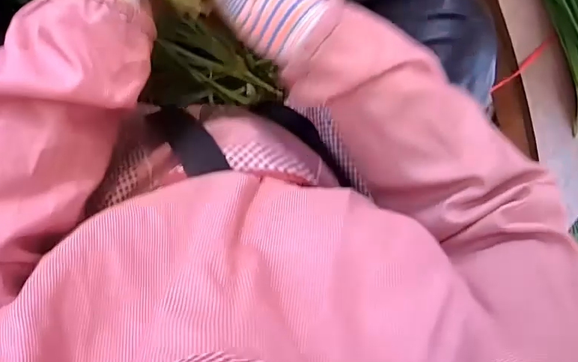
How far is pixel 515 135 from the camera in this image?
0.597 metres

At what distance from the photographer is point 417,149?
297 mm

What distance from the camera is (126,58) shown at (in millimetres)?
270

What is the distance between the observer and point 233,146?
0.337m

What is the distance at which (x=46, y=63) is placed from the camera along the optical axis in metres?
0.241

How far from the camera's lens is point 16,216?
231mm

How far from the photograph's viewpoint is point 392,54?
29.9 centimetres

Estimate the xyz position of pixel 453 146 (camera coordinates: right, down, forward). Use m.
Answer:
(0.111, -0.020, 0.291)

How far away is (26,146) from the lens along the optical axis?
242 mm

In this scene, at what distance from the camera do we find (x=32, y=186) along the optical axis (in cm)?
24.4
